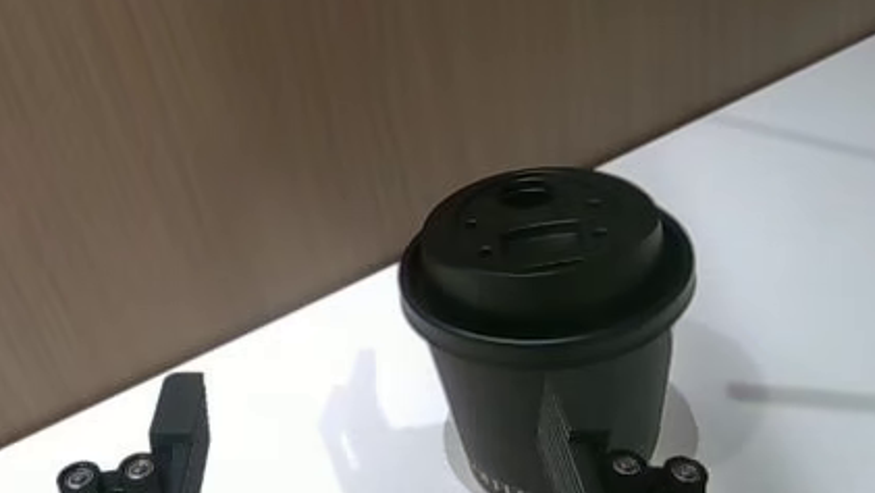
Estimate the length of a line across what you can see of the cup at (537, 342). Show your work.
Real size ≈ 7.4 cm
Edge pixels: (443, 382), (692, 278)
Apparent size = √((692 - 443)² + (382 - 278)²) = 270 px
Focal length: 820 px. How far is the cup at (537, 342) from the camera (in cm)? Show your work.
Depth = focal length × real size / apparent size = 820 × 7.4 / 270 = 22.5 cm
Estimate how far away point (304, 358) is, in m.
0.366
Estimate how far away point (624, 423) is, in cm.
23.0
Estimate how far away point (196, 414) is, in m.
0.162
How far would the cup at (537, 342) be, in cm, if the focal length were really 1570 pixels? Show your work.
Depth = focal length × real size / apparent size = 1570 × 7.4 / 270 = 43.0 cm
